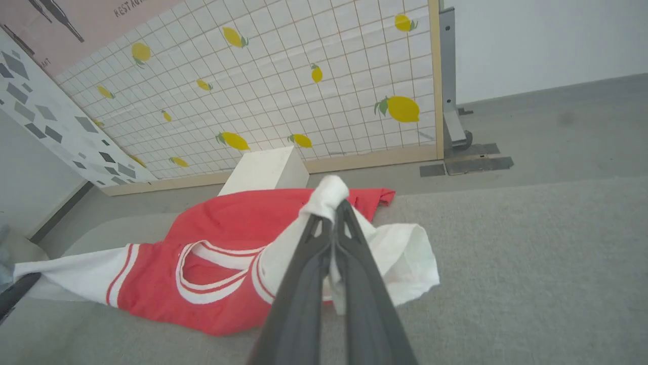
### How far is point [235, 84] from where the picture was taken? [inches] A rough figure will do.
29 inches

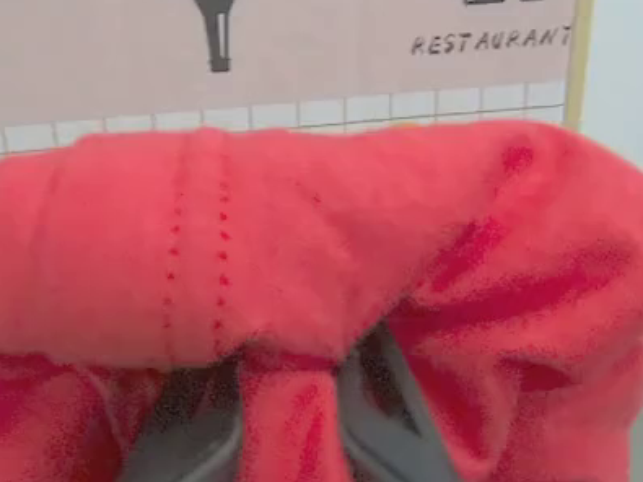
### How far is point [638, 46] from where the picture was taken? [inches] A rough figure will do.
43 inches

